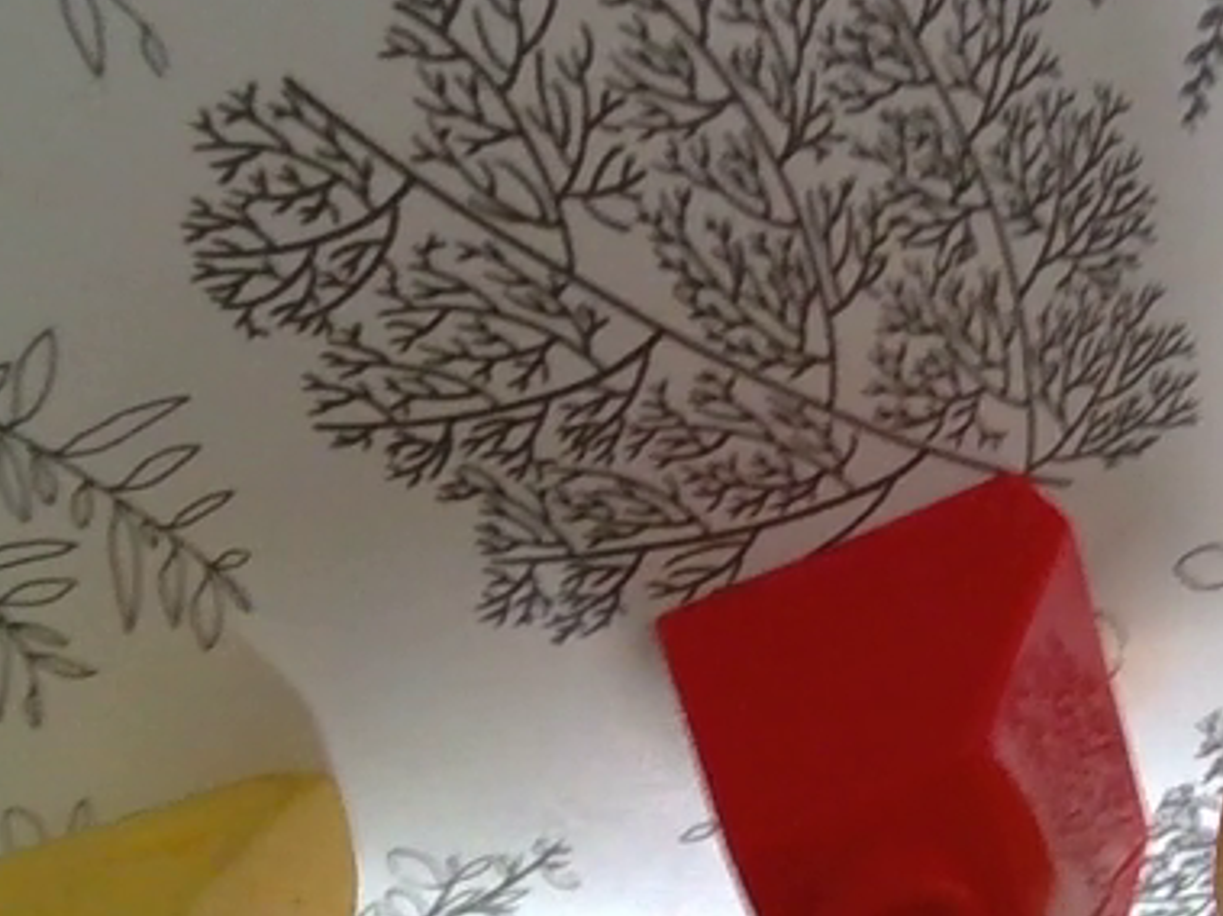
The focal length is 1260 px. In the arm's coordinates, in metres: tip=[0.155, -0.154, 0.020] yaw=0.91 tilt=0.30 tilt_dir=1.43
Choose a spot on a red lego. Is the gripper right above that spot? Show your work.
Red lego: at (918, 814)
Spot straight below the gripper: (787, 823)
Offset right in the picture ≈ 0.006 m
Offset up in the picture ≈ 0.009 m
Picture right, in the arm's axes = (cos(yaw), sin(yaw)) = (cos(0.91), sin(0.91)) = (0.614, 0.790)
Picture up, in the arm's axes = (-sin(yaw), cos(yaw)) = (-0.790, 0.614)
Move = offset right · picture right + offset up · picture up = 0.006 · (0.614, 0.790) + 0.009 · (-0.790, 0.614) = (-0.003, 0.010) m
Goal = tip + move = (0.155, -0.154) + (-0.003, 0.010) = (0.152, -0.144) m
Length of the move = √((-0.003)² + 0.010²) = 0.010 m
Lined up (within 0.02 m)? 0.010 < 0.02, so yes
